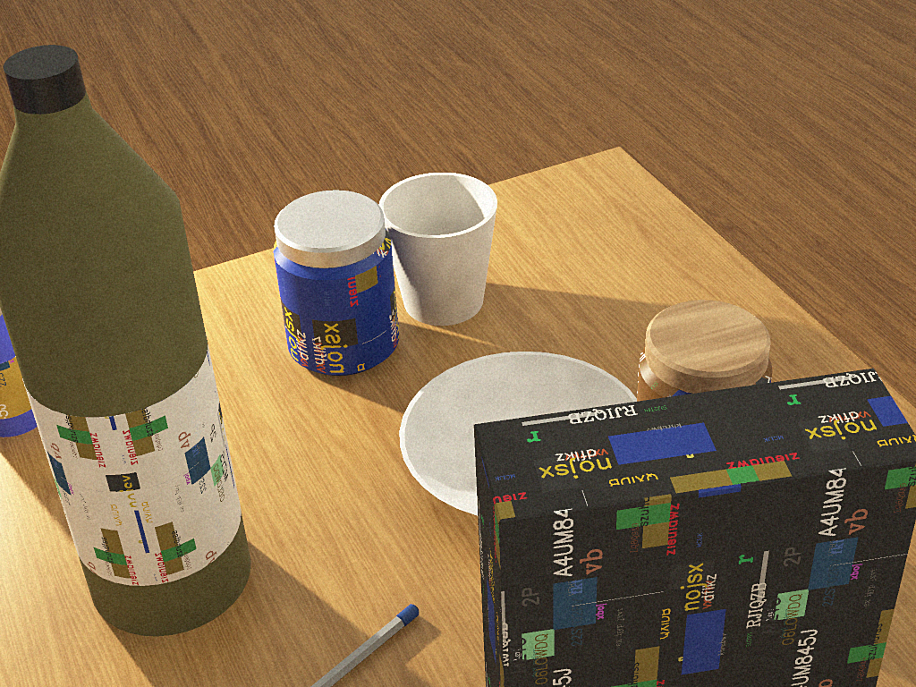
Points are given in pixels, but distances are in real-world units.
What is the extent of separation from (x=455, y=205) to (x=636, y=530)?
0.452 meters

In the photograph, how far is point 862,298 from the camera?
7.512 ft

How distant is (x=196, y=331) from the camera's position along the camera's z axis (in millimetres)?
644

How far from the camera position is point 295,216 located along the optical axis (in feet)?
2.786

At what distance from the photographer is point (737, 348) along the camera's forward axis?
0.671 meters

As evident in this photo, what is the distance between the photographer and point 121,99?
2.926 meters

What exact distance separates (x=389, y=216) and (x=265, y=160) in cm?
185.3

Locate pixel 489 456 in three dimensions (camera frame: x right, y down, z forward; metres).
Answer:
(0.012, 0.043, 0.525)

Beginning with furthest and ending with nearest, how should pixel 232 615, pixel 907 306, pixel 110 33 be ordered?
pixel 110 33 > pixel 907 306 > pixel 232 615

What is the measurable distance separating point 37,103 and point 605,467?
27.1 cm

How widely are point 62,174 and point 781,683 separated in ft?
1.217

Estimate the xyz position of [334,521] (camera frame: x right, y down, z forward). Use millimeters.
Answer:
(-70, 101, 786)

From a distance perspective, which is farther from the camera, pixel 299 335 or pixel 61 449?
pixel 299 335

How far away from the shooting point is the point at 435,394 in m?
0.836

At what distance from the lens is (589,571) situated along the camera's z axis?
524 millimetres

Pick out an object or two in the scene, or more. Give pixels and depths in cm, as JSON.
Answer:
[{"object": "bottle", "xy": [115, 358], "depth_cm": 61.0}, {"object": "cup", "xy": [444, 261], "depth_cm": 87.9}]

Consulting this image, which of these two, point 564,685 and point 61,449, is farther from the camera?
point 61,449

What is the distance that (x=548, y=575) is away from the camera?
52.2 centimetres
